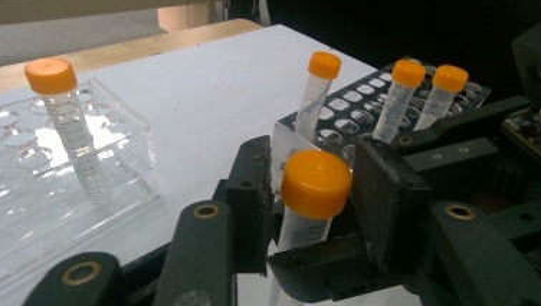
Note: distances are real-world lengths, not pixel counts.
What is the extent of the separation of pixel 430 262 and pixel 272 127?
0.295 meters

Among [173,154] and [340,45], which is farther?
[340,45]

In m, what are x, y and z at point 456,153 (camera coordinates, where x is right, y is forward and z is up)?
(0.070, 0.114, 0.000)

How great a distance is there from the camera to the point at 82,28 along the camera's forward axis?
2.016 m

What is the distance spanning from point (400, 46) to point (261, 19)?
2.504ft

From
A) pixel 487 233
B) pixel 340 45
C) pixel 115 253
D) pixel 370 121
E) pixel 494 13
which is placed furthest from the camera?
pixel 340 45

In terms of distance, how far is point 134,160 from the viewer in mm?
225

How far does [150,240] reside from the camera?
22.8cm

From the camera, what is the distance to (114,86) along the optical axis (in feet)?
1.220

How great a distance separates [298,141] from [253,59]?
28.6 centimetres

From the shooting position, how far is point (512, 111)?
119 mm

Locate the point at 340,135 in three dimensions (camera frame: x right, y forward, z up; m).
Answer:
(0.052, 0.232, 0.013)

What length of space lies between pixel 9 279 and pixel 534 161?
27.7 cm

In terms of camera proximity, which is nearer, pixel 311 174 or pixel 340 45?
pixel 311 174

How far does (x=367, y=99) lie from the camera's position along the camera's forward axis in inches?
11.00

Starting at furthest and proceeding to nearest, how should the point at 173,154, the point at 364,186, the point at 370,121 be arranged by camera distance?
the point at 173,154 → the point at 370,121 → the point at 364,186

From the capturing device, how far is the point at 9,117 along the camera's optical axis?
204 mm

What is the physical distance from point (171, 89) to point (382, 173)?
350mm

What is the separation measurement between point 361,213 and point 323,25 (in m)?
1.300

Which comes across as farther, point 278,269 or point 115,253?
point 115,253

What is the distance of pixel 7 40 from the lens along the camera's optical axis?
1759mm

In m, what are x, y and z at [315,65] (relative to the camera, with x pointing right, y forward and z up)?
(0.030, 0.204, 0.058)

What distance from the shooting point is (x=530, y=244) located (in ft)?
0.273
